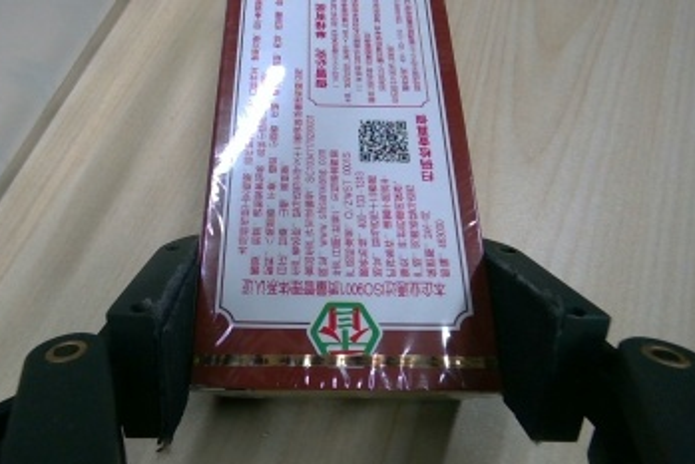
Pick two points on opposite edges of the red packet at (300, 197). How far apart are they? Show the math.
Physical size: about 5.1 cm
Edge pixels: (208, 197), (472, 197)
Size in pixels = 472 - 208 = 264 px
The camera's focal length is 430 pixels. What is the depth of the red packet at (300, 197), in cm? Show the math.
Distance = focal length * physical size / size in pixels = 430 * 5.1 / 264 = 8.3 cm
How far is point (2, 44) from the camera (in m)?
0.14
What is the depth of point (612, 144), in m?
0.13
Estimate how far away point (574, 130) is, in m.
0.13
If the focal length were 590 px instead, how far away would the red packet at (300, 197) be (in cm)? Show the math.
Distance = focal length * physical size / size in pixels = 590 * 5.1 / 264 = 11.4 cm
